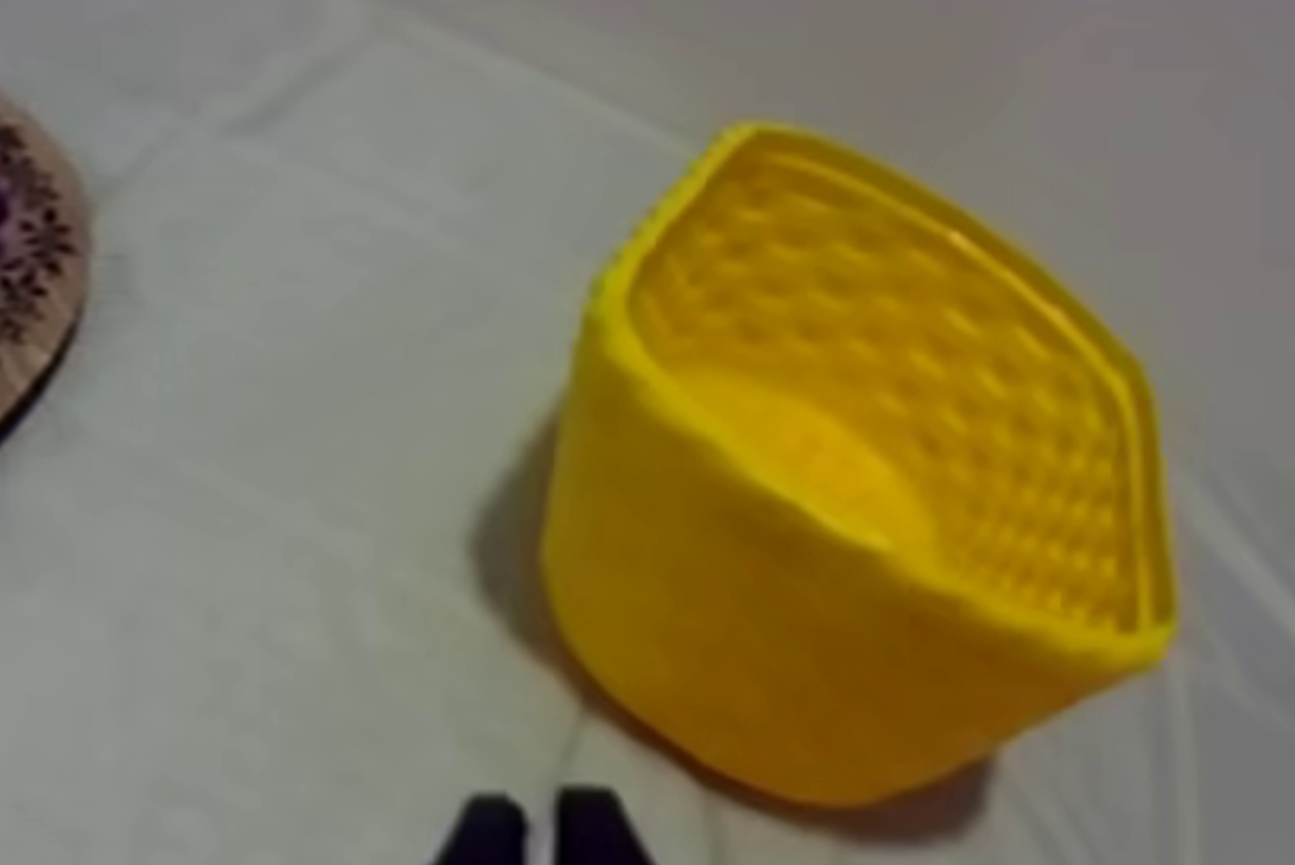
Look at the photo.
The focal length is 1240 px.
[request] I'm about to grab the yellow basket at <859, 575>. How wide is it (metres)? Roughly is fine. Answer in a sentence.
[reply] The true width of the yellow basket at <859, 575> is 0.16 m.
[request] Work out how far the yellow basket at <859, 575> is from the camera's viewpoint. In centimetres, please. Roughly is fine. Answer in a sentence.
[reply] The camera sees the yellow basket at <859, 575> at a depth of 27 cm.
